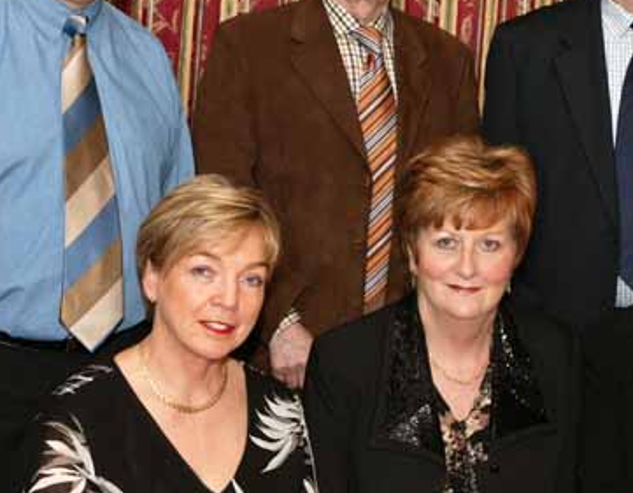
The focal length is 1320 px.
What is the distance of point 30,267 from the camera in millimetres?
2575

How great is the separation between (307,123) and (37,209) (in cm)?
69

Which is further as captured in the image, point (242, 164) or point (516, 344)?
point (242, 164)

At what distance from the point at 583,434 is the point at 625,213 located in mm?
625

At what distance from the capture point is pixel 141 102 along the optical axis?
2.79 m

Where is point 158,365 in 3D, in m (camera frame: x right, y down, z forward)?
(-0.26, 0.19, 2.15)

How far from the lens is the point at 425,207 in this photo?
237 centimetres

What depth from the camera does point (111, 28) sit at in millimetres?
2824

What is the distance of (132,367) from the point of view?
2.14m

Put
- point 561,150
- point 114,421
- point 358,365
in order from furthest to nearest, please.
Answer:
1. point 561,150
2. point 358,365
3. point 114,421

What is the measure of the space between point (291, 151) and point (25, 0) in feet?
2.27

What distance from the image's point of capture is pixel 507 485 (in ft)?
7.70

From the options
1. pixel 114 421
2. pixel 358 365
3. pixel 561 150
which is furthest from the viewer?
pixel 561 150

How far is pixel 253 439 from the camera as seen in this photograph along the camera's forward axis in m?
2.17

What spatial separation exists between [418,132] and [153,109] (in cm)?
62

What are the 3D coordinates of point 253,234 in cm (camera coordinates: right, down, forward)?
(-10, -2, 215)

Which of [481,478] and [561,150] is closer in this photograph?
[481,478]

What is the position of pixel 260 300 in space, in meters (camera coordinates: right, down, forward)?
(-0.09, 0.09, 2.20)

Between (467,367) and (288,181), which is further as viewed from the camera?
(288,181)

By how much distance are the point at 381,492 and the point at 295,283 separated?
0.77 m

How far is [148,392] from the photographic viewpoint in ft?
6.96

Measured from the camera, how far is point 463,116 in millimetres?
3145

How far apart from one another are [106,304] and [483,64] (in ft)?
4.67
